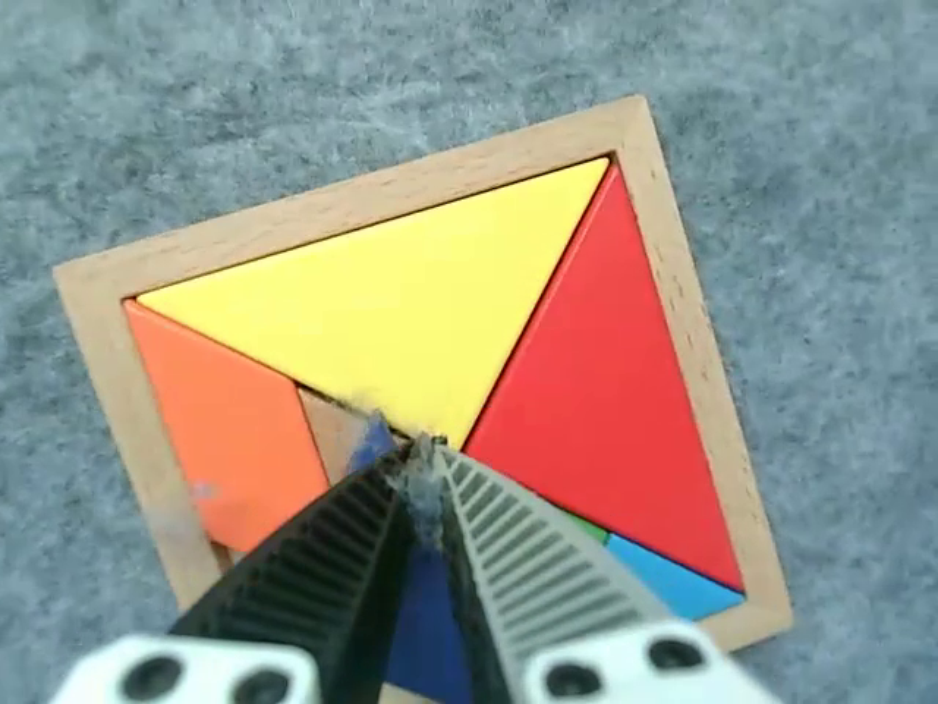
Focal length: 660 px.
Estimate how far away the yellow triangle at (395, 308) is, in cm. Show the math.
Actual span ~ 4.2 cm
Opposite edges: (371, 226), (432, 431)
Span in pixels = sqrt((432 - 371)**2 + (431 - 226)**2) = 214 px
Depth = focal length * actual span / span in pixels = 660 * 4.2 / 214 = 13.0 cm
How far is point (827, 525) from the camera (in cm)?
15.3
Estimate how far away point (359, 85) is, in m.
0.14
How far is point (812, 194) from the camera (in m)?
0.15
